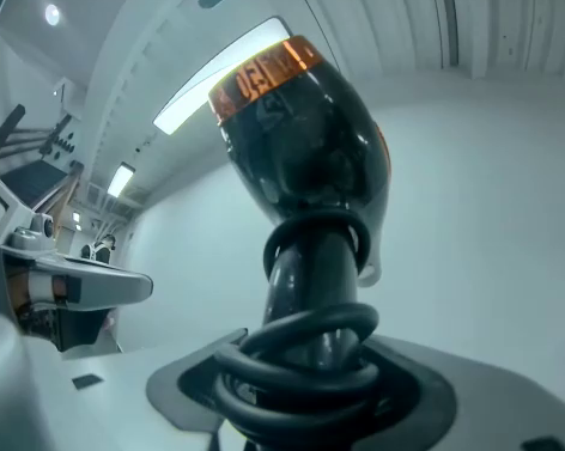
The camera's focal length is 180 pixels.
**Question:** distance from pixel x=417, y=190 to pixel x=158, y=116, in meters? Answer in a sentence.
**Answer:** The distance of pixel x=417, y=190 from pixel x=158, y=116 is about 1.668 m.

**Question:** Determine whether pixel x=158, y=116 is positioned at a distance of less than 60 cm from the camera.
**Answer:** No

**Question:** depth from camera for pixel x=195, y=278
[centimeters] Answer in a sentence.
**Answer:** The range from the camera to pixel x=195, y=278 is 112.9 cm.

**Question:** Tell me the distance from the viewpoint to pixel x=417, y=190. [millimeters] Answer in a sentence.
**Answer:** From the lens, pixel x=417, y=190 is about 574 mm away.

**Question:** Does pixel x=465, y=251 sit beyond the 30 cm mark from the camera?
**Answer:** Yes

